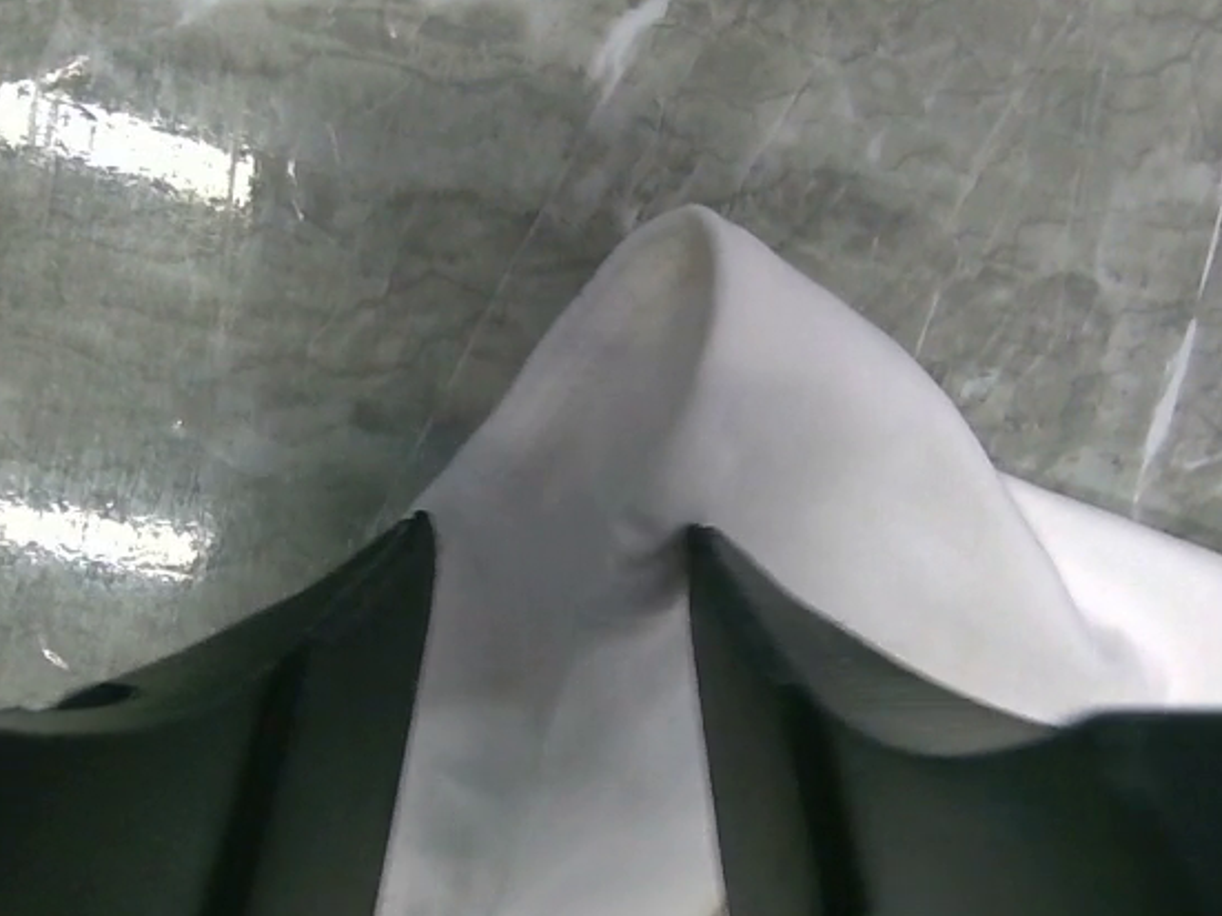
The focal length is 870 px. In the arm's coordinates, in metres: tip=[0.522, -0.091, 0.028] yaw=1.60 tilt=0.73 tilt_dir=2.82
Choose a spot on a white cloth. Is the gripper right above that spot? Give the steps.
White cloth: at (708, 389)
Where the gripper would land: (556, 537)
Gap right in the image ~ 0.026 m
Gap up in the image ~ 0.026 m
Image right, in the arm's axes = (cos(yaw), sin(yaw)) = (cos(1.60), sin(1.60)) = (-0.029, 1.000)
Image up, in the arm's axes = (-sin(yaw), cos(yaw)) = (-1.000, -0.029)
Move = gap right * image right + gap up * image up = 0.026 * (-0.029, 1.000) + 0.026 * (-1.000, -0.029) = (-0.027, 0.025) m
Goal = tip + move = (0.522, -0.091) + (-0.027, 0.025) = (0.495, -0.066) m
Length of the move = sqrt((-0.027)**2 + 0.025**2) = 0.037 m
Lined up (within 0.02 m)? 0.037 >= 0.02, so no
